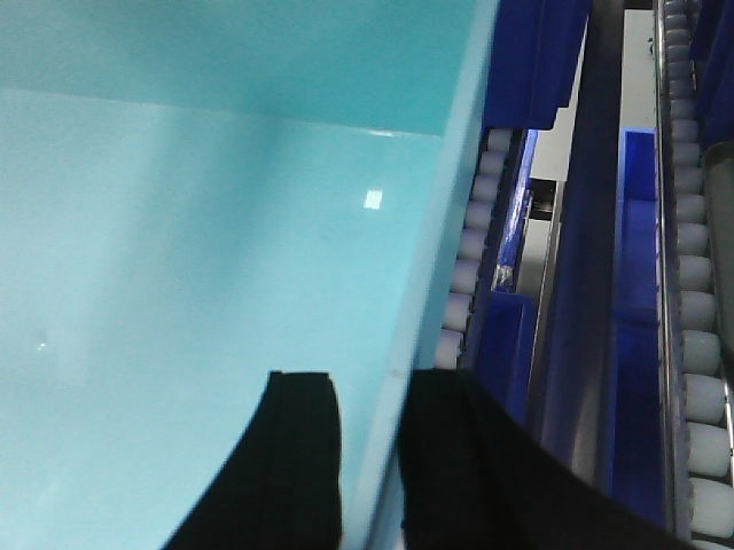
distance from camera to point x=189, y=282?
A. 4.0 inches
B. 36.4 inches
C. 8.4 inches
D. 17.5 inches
C
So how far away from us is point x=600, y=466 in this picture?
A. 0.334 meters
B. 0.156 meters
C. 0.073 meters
A
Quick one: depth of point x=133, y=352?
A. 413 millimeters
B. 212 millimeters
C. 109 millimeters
B
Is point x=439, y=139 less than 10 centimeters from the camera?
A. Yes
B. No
B
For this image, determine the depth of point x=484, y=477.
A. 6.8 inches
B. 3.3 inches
B
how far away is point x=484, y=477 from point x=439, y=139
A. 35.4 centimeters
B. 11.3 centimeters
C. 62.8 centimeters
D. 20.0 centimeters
D
